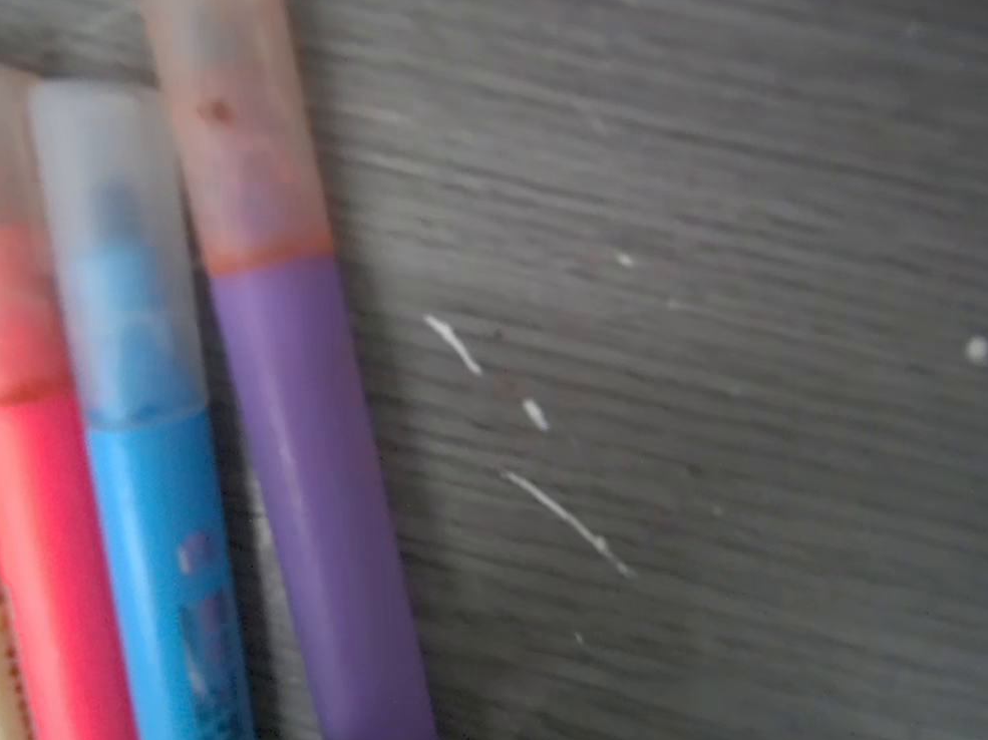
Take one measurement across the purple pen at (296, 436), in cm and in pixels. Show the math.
True size: about 1.5 cm
Edge pixels: (247, 448), (370, 419)
Size in the image = sqrt((370 - 247)^2 + (448 - 419)^2) = 126 px
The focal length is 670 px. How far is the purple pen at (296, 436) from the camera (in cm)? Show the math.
Depth = focal length * true size / size in the image = 670 * 1.5 / 126 = 8.0 cm
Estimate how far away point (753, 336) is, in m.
0.081
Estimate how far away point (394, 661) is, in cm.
8.4
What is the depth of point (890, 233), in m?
0.077
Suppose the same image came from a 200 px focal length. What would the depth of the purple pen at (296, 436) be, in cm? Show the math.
Depth = focal length * true size / size in the image = 200 * 1.5 / 126 = 2.4 cm
